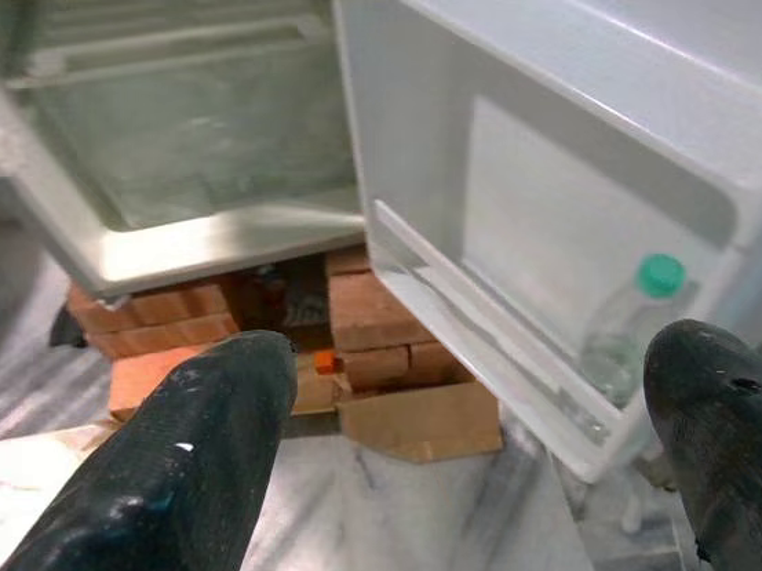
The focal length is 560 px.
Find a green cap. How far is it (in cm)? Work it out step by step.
Position in the image: (660, 275)
Edges: (637, 275), (685, 275)
Size in the image = 685 − 637 = 48 px
True size ≈ 3.1 cm
Distance from the camera = focal length × true size ÷ size in the image = 560 × 3.1 ÷ 48 = 36.2 cm
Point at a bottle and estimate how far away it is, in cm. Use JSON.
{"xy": [630, 317], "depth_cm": 41.2}
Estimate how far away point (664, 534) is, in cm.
76.1
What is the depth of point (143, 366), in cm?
83.2
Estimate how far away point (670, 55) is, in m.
0.30
